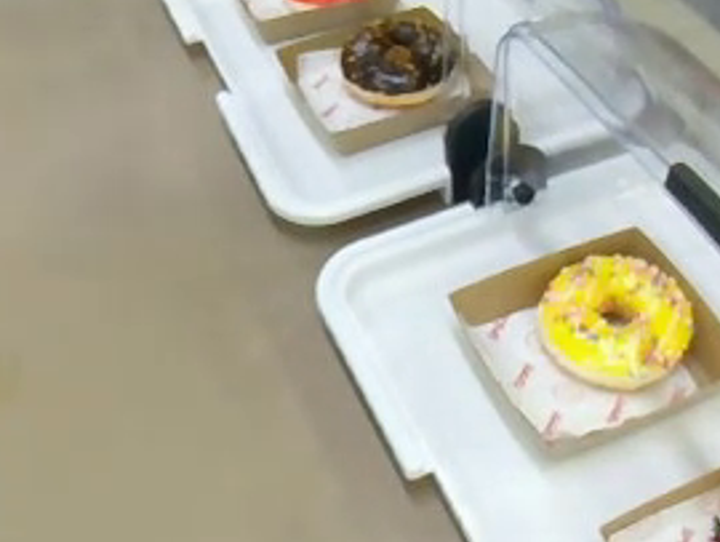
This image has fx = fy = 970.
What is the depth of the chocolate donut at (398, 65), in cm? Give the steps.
Physical size ≈ 8.9 cm
Edges: (342, 61), (452, 61)
Size in pixels = 452 - 342 = 110 px
Distance from the camera = focal length × physical size / size in pixels = 970 × 8.9 / 110 = 78.5 cm
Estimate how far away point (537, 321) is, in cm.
60.0
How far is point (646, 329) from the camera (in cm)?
55.4
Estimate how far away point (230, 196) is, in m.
0.729
